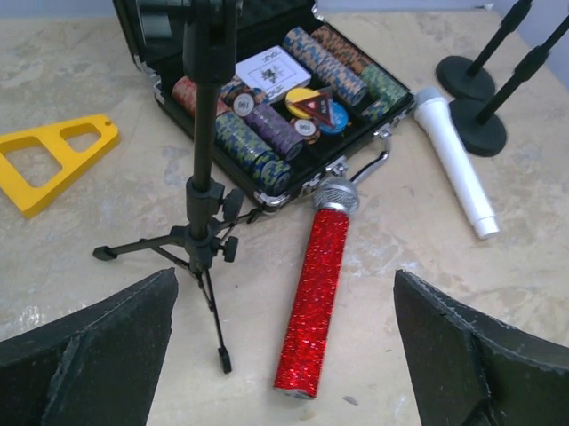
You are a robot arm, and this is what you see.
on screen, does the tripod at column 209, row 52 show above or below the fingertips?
above
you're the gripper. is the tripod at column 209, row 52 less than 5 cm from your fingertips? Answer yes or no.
no
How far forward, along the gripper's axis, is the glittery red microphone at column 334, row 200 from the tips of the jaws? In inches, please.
approx. 8.0 in
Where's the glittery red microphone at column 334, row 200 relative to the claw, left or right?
right
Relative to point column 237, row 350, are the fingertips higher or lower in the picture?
higher
